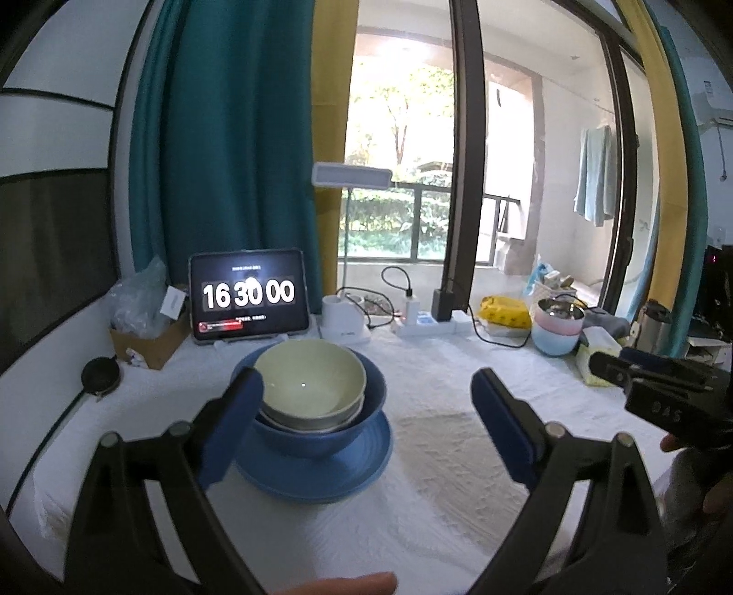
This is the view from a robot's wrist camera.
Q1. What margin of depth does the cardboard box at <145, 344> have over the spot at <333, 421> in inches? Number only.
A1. 5.2

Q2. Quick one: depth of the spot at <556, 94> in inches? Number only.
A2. 63.1

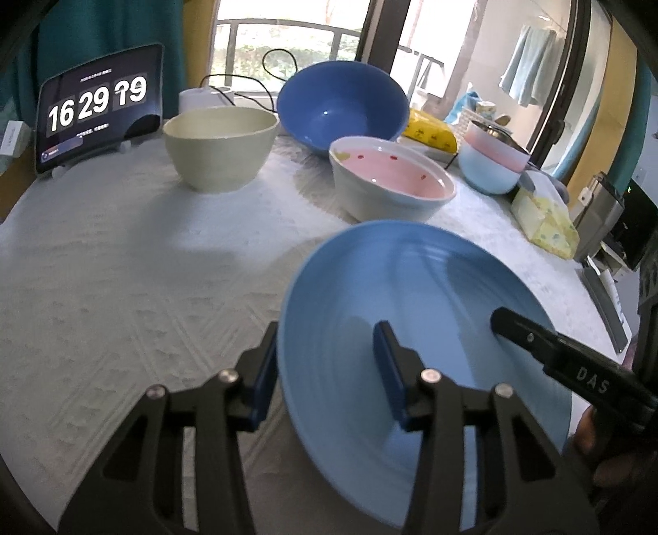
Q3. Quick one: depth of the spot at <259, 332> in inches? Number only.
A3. 5.5

